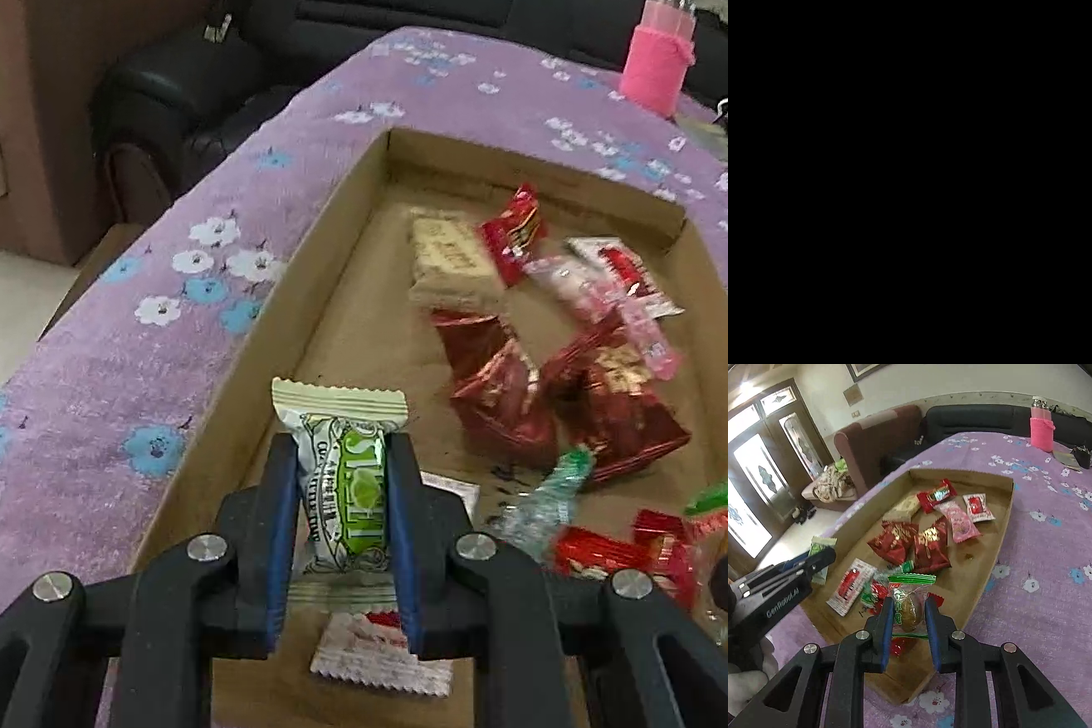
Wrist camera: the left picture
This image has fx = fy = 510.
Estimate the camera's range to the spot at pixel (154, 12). about 107.0 cm
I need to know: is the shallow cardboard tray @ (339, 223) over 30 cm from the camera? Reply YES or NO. NO
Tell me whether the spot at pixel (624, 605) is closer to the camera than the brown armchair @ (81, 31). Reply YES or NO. YES
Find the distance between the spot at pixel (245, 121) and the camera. about 112.9 cm
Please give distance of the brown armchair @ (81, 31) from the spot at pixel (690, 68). about 167.0 cm
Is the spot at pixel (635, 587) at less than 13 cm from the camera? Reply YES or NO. YES
